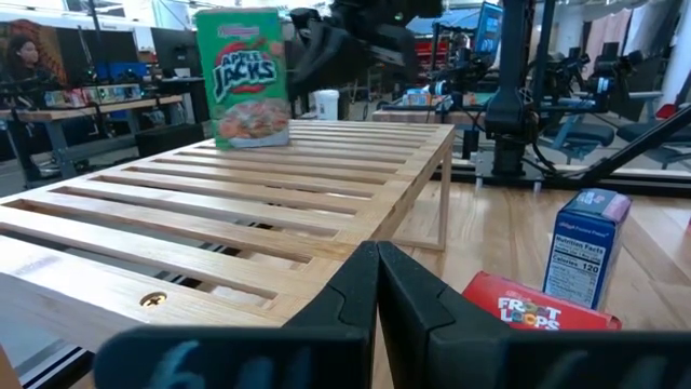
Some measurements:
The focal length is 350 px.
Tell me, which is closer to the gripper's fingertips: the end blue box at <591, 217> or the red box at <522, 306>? The red box
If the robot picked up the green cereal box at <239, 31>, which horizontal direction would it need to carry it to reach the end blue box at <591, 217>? Right
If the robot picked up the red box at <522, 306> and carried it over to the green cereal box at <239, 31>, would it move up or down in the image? Up
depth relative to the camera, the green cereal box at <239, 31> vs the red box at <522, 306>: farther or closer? Farther
